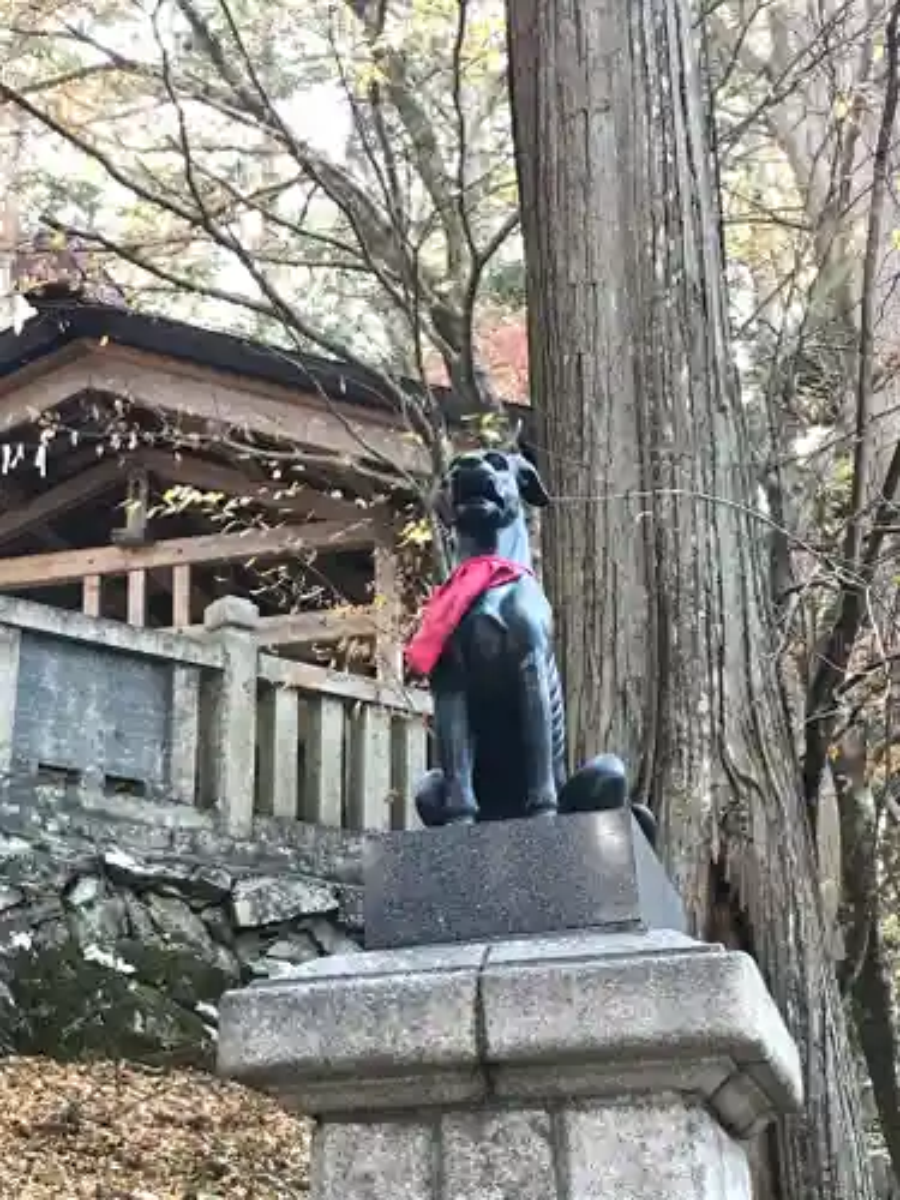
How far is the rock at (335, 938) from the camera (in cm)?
944.5
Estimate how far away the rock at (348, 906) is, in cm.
954.7
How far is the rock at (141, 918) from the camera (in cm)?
884.4
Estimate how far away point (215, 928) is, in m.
9.117
